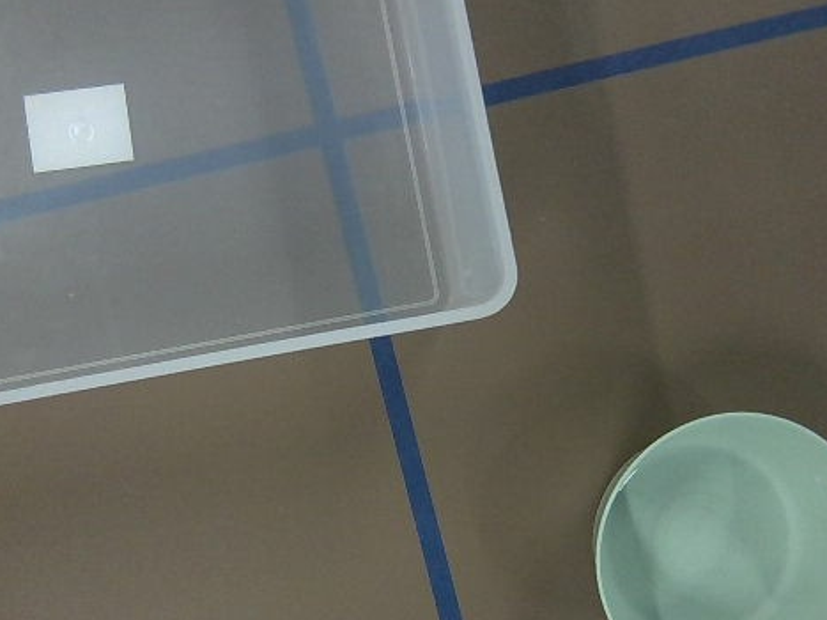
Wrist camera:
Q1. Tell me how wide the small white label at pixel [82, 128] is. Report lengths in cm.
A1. I'd estimate 5 cm.

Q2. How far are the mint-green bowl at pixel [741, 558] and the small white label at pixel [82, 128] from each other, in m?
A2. I get 0.36 m.

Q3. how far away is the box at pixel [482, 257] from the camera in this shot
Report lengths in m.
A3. 0.30 m from the camera.

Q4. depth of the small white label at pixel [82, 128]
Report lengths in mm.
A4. The small white label at pixel [82, 128] sits about 369 mm away.

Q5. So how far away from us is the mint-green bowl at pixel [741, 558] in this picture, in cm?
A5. Close to 38 cm.

